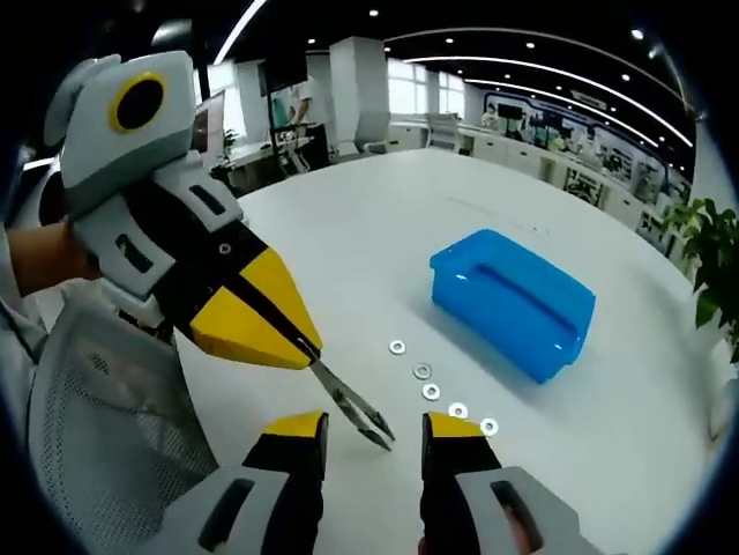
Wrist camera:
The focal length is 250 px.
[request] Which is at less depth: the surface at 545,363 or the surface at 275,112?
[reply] the surface at 545,363
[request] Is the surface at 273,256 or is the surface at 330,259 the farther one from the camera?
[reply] the surface at 330,259
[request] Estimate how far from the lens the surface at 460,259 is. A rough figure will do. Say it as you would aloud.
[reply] two hundred sixty-seven millimetres
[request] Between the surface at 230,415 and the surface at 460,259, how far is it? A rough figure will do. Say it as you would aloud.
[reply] two hundred eighty-seven millimetres
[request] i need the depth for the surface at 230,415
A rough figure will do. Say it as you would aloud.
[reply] one hundred sixty-nine millimetres
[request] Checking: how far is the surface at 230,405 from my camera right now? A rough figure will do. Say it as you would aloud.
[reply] one hundred seventy-seven millimetres
